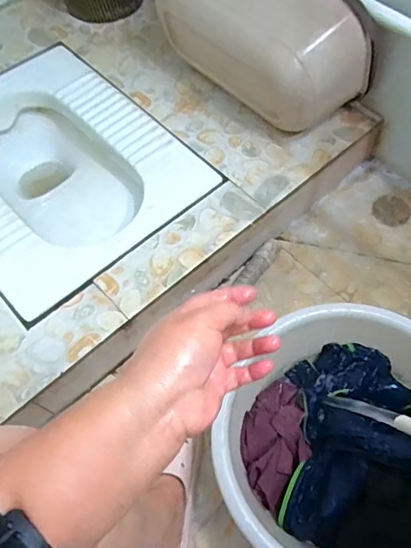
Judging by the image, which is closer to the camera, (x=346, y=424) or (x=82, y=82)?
(x=346, y=424)

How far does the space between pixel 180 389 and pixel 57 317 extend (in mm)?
512

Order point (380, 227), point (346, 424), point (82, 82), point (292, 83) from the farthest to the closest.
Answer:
1. point (82, 82)
2. point (380, 227)
3. point (292, 83)
4. point (346, 424)

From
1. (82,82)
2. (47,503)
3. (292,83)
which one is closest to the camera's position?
(47,503)

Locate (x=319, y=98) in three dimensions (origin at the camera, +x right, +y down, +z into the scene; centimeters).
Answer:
(20.0, -30.4, 79.9)

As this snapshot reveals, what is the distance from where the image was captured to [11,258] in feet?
2.71

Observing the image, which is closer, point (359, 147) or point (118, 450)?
point (118, 450)

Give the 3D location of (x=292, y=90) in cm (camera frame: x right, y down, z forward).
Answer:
(14.6, -30.2, 76.7)

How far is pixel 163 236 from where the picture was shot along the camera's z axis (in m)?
0.80

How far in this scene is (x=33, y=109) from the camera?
3.502 feet

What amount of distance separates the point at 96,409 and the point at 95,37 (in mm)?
1041

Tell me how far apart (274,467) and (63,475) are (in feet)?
1.38

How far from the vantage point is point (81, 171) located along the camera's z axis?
3.465ft

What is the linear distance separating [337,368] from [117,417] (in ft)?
1.62

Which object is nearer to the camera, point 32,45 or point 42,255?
point 42,255

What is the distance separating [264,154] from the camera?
2.883ft

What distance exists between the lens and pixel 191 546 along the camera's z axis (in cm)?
63.7

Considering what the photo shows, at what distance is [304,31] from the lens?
770 mm

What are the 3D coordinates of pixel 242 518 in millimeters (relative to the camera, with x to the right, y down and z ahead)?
(45, 289, 530)

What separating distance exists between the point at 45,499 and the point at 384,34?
0.82 meters

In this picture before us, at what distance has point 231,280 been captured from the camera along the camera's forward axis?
0.87m

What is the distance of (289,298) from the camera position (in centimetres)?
83.2

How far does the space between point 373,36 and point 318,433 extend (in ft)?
2.11
